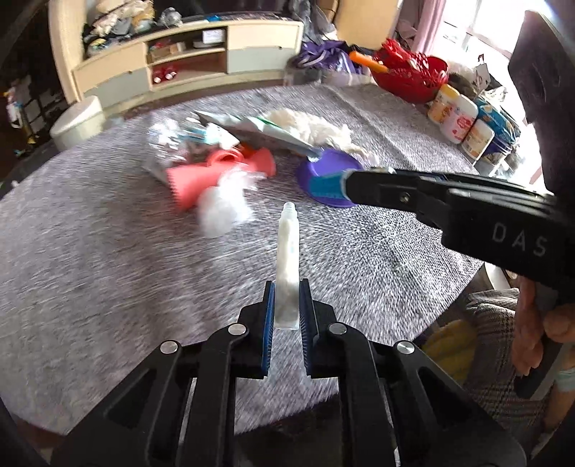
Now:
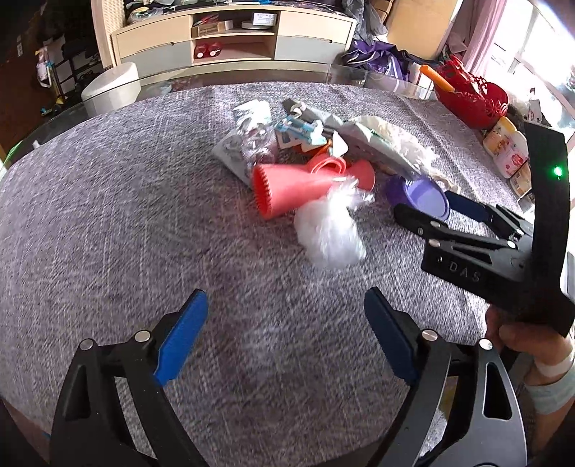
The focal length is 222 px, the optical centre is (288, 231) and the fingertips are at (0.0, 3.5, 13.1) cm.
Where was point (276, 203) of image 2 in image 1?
[184, 195]
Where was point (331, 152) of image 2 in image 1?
[222, 146]
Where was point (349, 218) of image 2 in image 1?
[242, 197]
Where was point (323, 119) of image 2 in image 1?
[222, 121]
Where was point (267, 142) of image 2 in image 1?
[180, 150]
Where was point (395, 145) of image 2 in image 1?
[303, 130]
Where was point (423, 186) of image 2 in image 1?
[335, 160]
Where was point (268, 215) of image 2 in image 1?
[181, 207]
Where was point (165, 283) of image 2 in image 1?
[112, 271]
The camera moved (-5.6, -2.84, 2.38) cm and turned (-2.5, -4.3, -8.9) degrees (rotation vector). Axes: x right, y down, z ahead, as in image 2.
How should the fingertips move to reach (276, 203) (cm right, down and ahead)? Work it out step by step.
Match in image 1: (184, 195)
Lens distortion: too large to triangulate
Estimated depth ≈ 13.1 cm
Right of the camera = (x - centre x) · depth / focal length = (276 - 288) · 13.1 / 222 = -0.7 cm
Down from the camera = (y - centre y) · depth / focal length = (203 - 231) · 13.1 / 222 = -1.7 cm
From the fingertips = (right, down, depth) - fingertips = (-0.7, -1.7, 13.1) - (0.0, 3.5, 13.1) = (-0.7, -5.2, 0.0) cm
Between the fingers? no
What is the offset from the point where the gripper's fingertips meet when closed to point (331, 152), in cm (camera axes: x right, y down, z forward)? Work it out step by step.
Match in image 1: (222, 146)
Lens distortion: too large to triangulate
Estimated depth ≈ 13.4 cm
Right of the camera ≈ 2.8 cm
Down from the camera ≈ -5.1 cm
From the fingertips = (right, down, depth) - fingertips = (2.8, -5.1, 13.4) - (0.0, 3.5, 13.1) = (2.8, -8.6, 0.3) cm
Between the fingers? no
